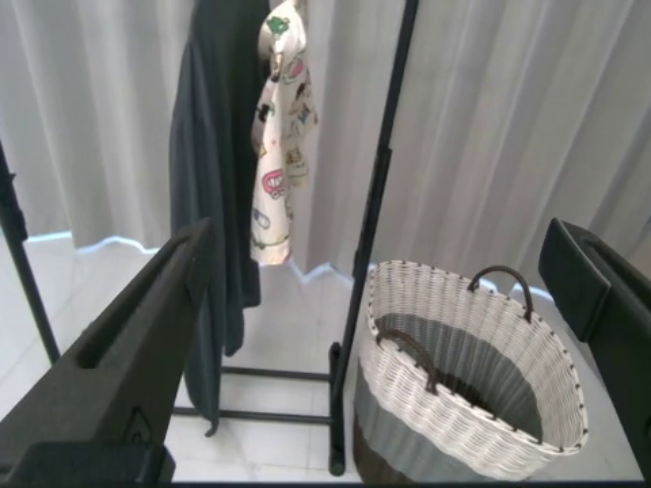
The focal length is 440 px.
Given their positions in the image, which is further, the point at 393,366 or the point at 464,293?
the point at 464,293

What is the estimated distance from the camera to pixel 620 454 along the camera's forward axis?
1151 mm

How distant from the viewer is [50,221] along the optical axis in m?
1.621

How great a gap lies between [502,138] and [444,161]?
196 millimetres

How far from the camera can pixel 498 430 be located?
67.6cm

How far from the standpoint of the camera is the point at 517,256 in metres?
1.622

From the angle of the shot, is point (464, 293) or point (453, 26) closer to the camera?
point (464, 293)

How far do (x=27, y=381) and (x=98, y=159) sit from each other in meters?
0.740

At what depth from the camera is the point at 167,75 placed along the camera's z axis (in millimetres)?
1321

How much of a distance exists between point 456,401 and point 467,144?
3.083 ft

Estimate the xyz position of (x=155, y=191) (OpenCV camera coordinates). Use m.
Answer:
(-0.588, -0.182, 1.544)

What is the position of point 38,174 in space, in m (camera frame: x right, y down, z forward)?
(-0.972, -0.238, 1.520)

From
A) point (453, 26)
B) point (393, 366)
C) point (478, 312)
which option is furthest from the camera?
point (453, 26)

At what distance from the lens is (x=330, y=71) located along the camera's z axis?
1.278 meters

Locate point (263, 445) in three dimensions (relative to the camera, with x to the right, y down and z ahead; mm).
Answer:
(-150, 496, 1080)

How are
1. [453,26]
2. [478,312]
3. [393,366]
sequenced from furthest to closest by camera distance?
[453,26] → [478,312] → [393,366]

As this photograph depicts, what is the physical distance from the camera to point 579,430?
69.3cm

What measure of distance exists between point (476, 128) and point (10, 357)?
1.500 metres

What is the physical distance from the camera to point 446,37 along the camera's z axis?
4.021 feet

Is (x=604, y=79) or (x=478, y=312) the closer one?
(x=478, y=312)

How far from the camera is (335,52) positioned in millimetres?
1249

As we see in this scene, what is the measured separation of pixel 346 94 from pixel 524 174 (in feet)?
2.164

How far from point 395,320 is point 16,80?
1331mm
